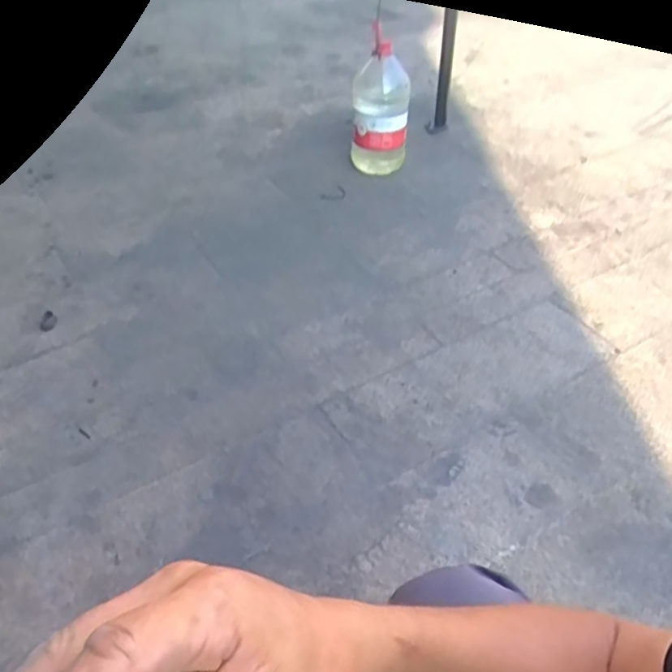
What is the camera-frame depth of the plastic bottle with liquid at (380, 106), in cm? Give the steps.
Edge pixels: (377, 20), (373, 175)
Physical span parallel to the image plane ≈ 40.2 cm
Span in pixels = sqrt((377 - 373)^2 + (175 - 20)^2) = 155 px
Focal length ≈ 620 px
Depth = focal length * physical span / span in pixels = 620 * 40.2 / 155 = 160.8 cm
